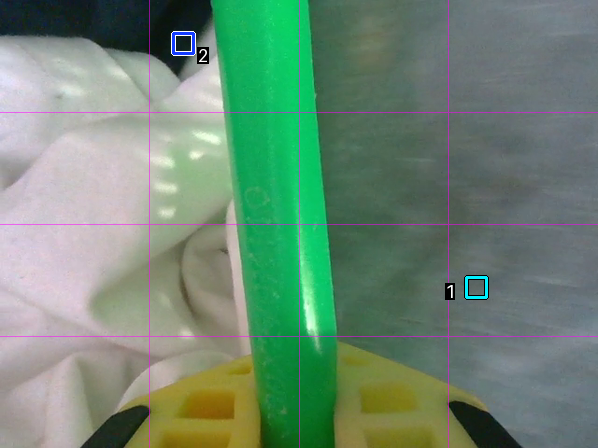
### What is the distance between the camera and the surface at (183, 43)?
The surface at (183, 43) has a depth from the camera of 171 mm.

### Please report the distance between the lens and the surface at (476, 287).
Seen from the camera, the surface at (476, 287) lies at a depth of 140 mm.

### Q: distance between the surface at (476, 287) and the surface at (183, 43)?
The distance from the surface at (476, 287) to the surface at (183, 43) is 166 mm.

